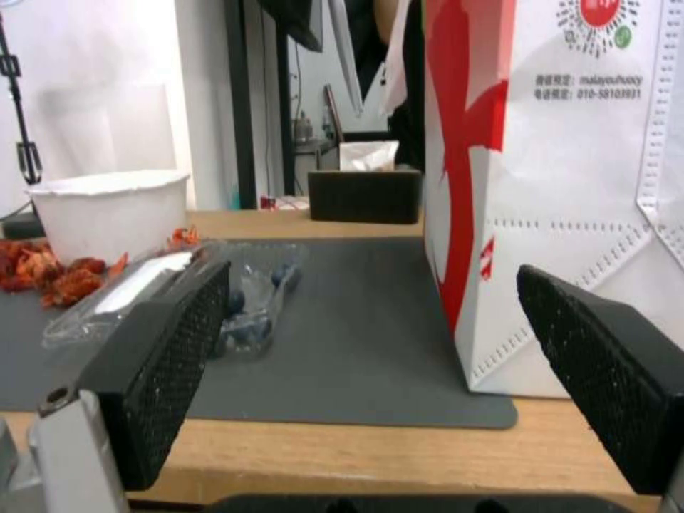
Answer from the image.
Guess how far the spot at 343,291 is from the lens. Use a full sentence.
In this image, the depth of the spot at 343,291 is roughly 41.5 centimeters.
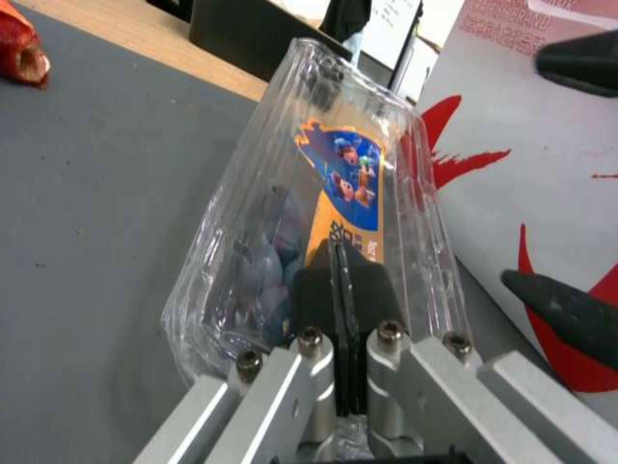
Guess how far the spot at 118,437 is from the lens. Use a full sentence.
In this image, the depth of the spot at 118,437 is roughly 8.3 centimeters.
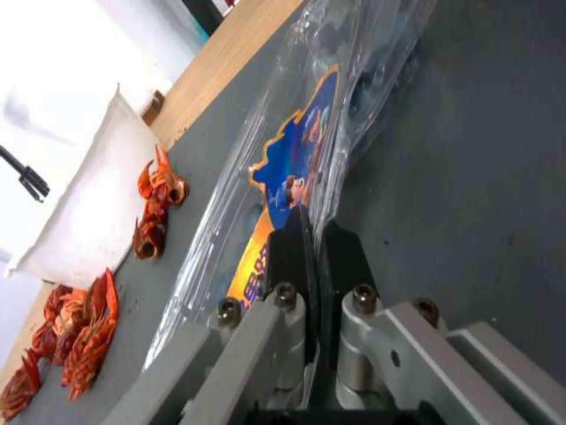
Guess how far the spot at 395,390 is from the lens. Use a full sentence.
In this image, the depth of the spot at 395,390 is roughly 7.6 centimeters.
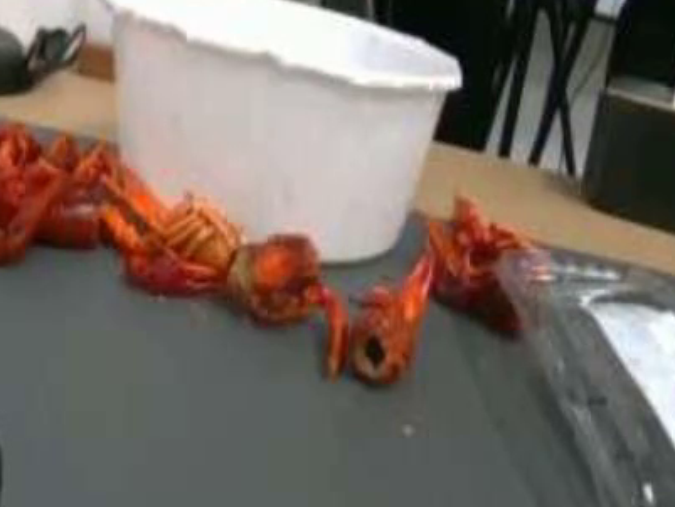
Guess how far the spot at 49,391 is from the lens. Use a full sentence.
In this image, the depth of the spot at 49,391 is roughly 31.1 centimeters.
